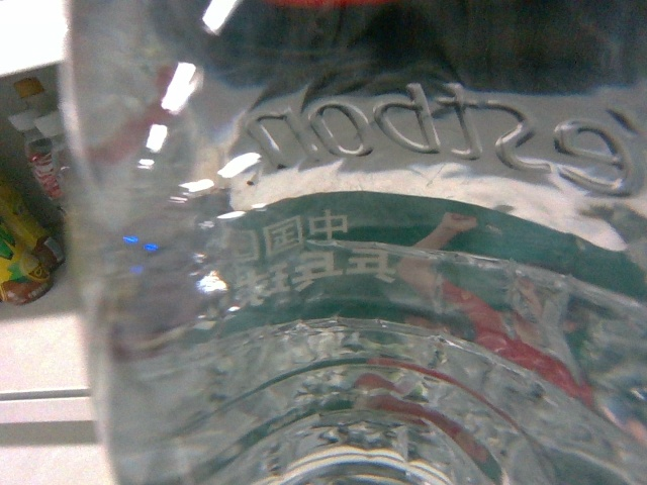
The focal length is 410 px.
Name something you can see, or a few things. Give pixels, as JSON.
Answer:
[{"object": "clear water bottle", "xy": [384, 304]}]

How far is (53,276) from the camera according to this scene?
0.59 m

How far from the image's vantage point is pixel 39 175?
48.2 cm

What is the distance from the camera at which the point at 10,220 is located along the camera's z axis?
526mm

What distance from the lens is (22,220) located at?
1.789 feet

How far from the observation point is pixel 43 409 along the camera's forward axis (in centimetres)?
41.0

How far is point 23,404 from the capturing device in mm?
418

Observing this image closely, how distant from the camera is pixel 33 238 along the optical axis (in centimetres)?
55.6

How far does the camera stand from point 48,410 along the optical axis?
40.9 centimetres
